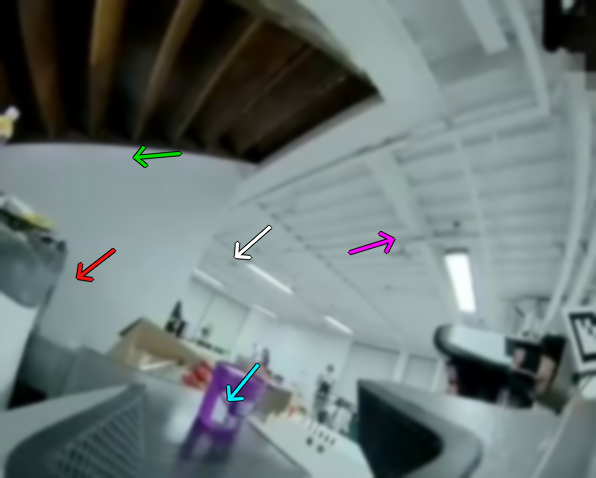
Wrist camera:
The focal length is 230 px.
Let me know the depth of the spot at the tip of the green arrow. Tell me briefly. Around 140 cm.
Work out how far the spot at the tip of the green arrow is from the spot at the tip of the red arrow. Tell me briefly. Just about 91 cm.
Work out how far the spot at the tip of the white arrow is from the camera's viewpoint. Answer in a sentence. Its depth is about 462 cm.
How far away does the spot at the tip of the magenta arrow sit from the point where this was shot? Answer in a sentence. The camera is 257 cm from the spot at the tip of the magenta arrow.
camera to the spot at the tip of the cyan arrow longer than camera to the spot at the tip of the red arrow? no
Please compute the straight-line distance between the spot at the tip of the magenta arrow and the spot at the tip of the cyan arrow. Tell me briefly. Roughly 242 cm in a straight line.
